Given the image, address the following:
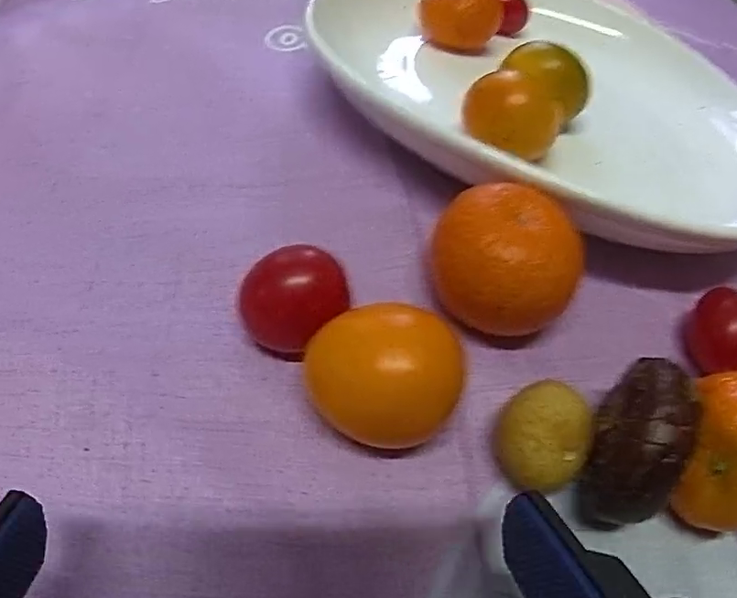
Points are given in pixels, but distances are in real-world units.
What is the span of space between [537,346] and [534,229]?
0.127ft

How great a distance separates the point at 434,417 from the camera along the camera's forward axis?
128 mm

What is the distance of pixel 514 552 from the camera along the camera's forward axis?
109 millimetres

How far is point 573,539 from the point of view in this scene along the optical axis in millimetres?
92

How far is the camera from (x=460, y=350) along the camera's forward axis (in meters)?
0.135

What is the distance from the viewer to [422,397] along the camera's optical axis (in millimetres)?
126

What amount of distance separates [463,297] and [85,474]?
110 mm

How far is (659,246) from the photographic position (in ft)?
0.583

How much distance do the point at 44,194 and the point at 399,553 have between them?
17.6 cm

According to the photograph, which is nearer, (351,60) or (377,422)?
(377,422)

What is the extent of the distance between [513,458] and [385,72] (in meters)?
0.192

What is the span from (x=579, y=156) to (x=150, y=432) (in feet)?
0.660

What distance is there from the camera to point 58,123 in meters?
0.214

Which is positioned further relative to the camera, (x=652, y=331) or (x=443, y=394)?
(x=652, y=331)

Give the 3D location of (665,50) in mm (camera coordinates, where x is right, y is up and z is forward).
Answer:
(197, 160, 302)

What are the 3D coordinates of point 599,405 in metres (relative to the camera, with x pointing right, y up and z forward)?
(0.069, -0.030, 0.155)

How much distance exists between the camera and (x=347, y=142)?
0.221 m

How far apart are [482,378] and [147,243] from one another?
0.114m

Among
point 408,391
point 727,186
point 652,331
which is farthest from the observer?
point 727,186

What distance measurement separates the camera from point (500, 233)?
0.485 feet

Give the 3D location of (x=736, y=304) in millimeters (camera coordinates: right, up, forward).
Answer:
(126, 1, 162)

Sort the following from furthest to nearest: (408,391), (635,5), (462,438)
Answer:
(635,5)
(462,438)
(408,391)
